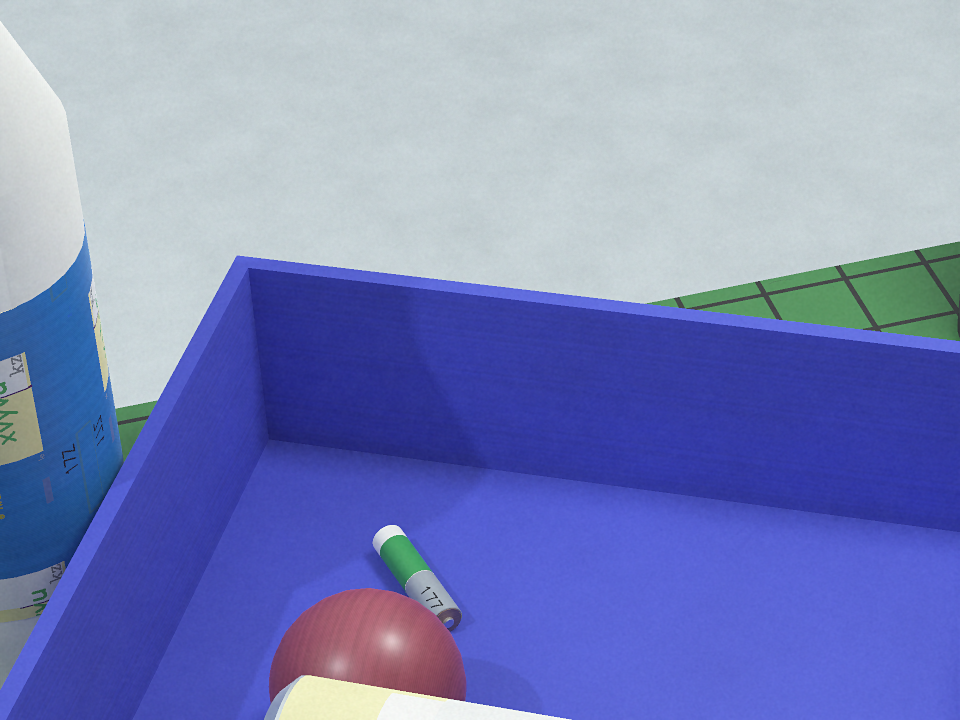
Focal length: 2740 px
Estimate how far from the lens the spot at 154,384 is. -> 2026 mm.
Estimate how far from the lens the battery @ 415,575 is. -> 852 mm.
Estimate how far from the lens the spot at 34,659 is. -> 742 mm.
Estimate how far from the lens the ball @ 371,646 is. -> 765 mm.
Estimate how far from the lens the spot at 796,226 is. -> 2146 mm.
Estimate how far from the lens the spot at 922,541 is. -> 869 mm.
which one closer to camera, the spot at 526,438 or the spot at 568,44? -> The spot at 526,438.
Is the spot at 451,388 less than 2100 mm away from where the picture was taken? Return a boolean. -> True
